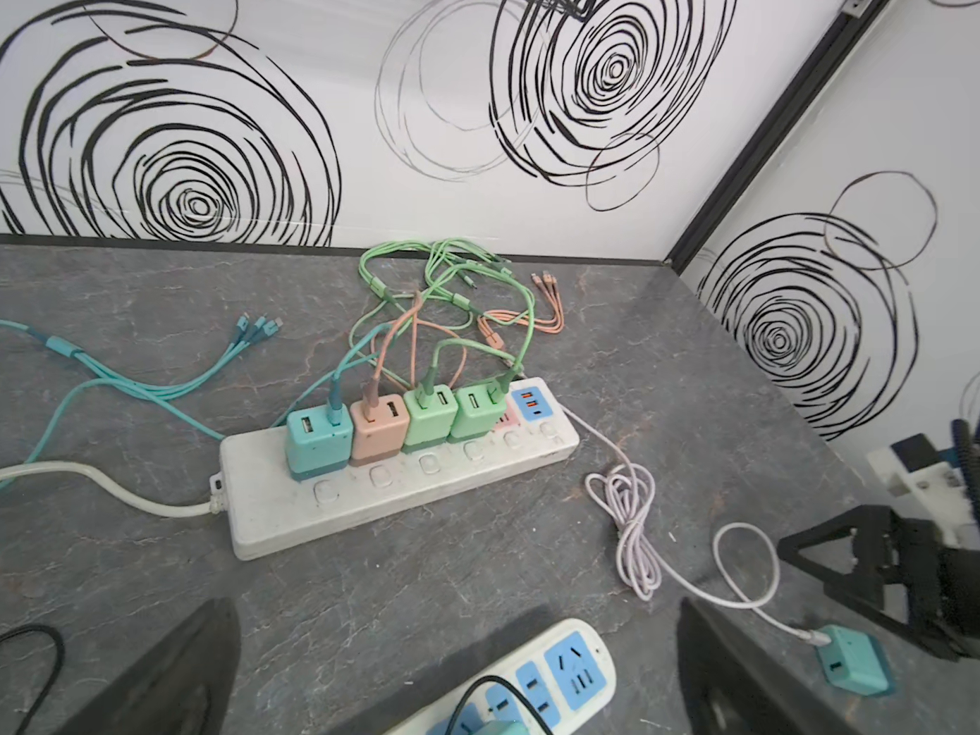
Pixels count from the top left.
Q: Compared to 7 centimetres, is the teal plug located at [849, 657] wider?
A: No
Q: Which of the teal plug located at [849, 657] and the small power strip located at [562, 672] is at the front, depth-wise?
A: The small power strip
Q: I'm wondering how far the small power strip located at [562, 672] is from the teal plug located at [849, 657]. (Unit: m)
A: 0.273 metres
